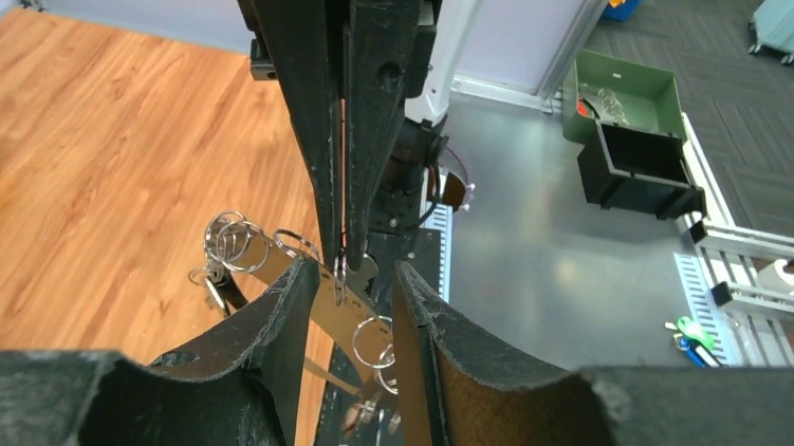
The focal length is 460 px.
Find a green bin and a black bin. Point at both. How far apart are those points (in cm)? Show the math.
Green bin: pixel (643, 86), depth ≈ 87.5 cm
Black bin: pixel (630, 147), depth ≈ 74.1 cm
Difference in the image plane ≈ 17.5 cm
Depth difference = 87.5 − 74.1 = 13.4 cm
Total distance = √(difference in the image plane² + depth difference²) = √(17.5² + 13.4²) = 22.0 cm
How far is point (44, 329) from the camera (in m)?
0.499
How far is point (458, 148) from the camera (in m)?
0.758
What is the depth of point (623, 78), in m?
0.876
